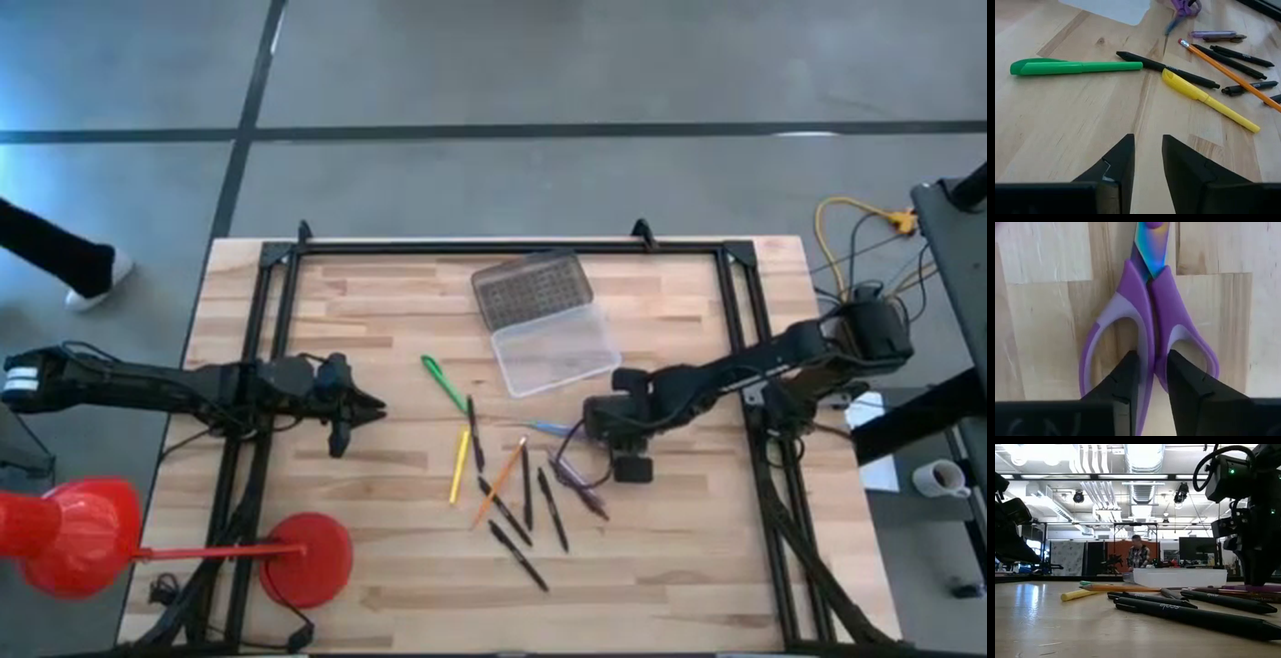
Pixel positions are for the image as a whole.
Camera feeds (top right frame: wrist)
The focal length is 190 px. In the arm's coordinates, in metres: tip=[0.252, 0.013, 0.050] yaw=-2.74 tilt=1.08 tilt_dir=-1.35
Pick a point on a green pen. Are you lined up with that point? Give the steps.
Green pen: at (1076, 66)
Where the gripper would land, going straight down: (1120, 178)
Offset right in the image ≈ -0.054 m
Offset up in the image ≈ 0.104 m
Image right, in the arm's axes = (cos(yaw), sin(yaw)) = (cos(-2.74), sin(-2.74)) = (-0.920, -0.391)
Image up, in the arm's axes = (-sin(yaw), cos(yaw)) = (0.391, -0.920)
Move = offset right · image right + offset up · image up = -0.054 · (-0.920, -0.391) + 0.104 · (0.391, -0.920) = (0.090, -0.075) m
Target = tip + move = (0.252, 0.013) + (0.090, -0.075) = (0.342, -0.062) m
Length of the move = √(0.090² + (-0.075)²) = 0.117 m
Lined up (within 0.02 m)? 0.117 ≥ 0.02, so no
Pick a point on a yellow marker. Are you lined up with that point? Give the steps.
Yellow marker: at (1210, 101)
Where the gripper would land, going straight down: (1120, 178)
Offset right in the image ≈ 0.107 m
Offset up in the image ≈ 0.103 m
Image right, in the arm's axes = (cos(yaw), sin(yaw)) = (cos(-2.74), sin(-2.74)) = (-0.920, -0.391)
Image up, in the arm's axes = (-sin(yaw), cos(yaw)) = (0.391, -0.920)
Move = offset right · image right + offset up · image up = 0.107 · (-0.920, -0.391) + 0.103 · (0.391, -0.920) = (-0.058, -0.137) m
Target = tip + move = (0.252, 0.013) + (-0.058, -0.137) = (0.194, -0.124) m
Length of the move = √((-0.058)² + (-0.137)²) = 0.149 m
Lined up (within 0.02 m)? 0.149 ≥ 0.02, so no
